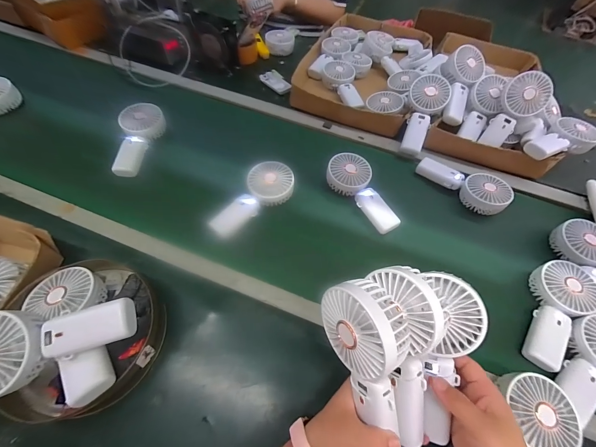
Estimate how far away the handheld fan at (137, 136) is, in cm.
60.2
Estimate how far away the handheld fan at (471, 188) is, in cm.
57.7
